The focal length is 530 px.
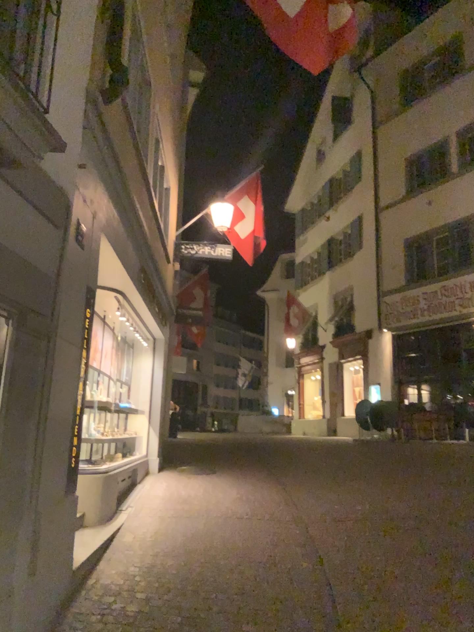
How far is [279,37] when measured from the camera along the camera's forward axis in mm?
3859

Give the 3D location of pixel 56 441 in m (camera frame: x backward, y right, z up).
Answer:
(-3.24, -1.10, -0.81)

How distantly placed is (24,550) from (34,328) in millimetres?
1174

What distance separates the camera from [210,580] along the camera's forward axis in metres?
3.91

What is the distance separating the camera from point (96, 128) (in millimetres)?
3928

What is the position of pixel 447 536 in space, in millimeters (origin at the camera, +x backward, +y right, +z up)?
(-4910, 1962, -2108)

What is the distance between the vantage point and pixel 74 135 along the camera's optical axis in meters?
3.30

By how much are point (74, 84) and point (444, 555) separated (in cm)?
460

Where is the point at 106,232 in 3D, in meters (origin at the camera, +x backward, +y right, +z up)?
(-4.63, -1.14, 0.68)

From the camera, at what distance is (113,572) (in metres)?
3.95

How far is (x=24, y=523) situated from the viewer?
277cm

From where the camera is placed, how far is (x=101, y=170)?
4.17 meters

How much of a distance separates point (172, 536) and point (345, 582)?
1.66 m

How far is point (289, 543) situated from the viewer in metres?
4.78

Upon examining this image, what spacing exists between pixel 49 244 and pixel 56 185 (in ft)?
1.16

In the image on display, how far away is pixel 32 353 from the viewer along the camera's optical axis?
2.85 metres
